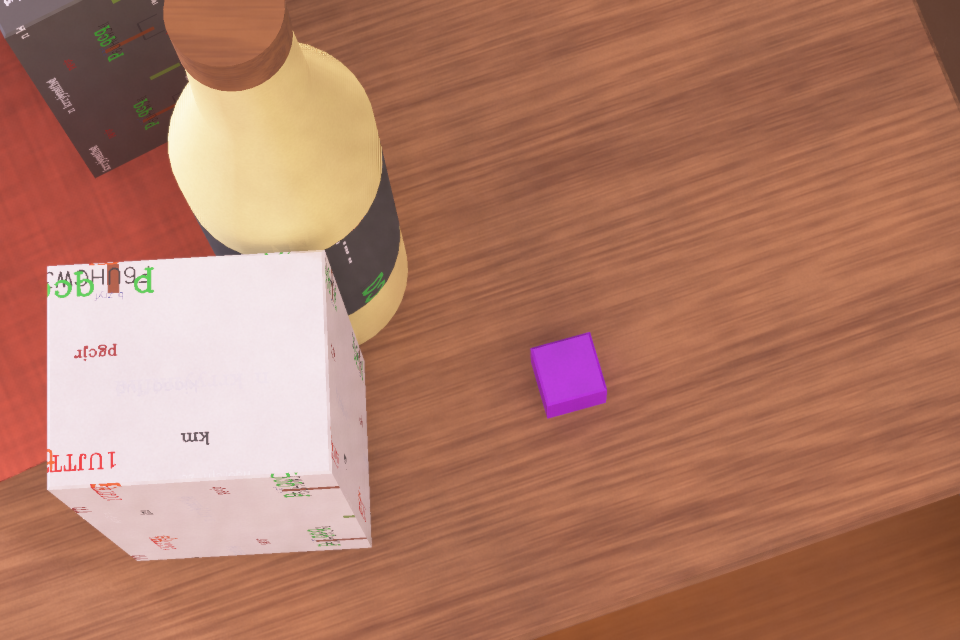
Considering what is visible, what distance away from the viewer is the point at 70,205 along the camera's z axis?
2.501ft

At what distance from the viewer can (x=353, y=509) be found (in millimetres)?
662

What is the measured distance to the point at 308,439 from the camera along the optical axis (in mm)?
600

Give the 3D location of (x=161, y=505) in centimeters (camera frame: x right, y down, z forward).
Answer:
(-9.3, 5.4, 63.1)

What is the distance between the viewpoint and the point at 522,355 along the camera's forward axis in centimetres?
74.4

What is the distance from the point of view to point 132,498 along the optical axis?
618 mm

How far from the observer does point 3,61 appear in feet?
2.550

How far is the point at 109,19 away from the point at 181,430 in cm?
13.9

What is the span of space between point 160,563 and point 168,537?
0.047 metres

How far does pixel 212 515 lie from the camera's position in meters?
0.652

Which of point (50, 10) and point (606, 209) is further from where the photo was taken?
point (606, 209)

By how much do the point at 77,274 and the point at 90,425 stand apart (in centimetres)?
4.4

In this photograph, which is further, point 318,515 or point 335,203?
point 318,515

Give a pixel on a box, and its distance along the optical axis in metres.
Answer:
[208, 405], 0.603 metres

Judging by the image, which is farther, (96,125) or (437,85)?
(437,85)

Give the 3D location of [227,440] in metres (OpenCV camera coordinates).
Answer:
(-0.070, 0.034, 0.601)

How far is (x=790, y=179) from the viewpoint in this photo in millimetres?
757

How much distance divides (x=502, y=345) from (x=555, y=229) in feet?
0.150
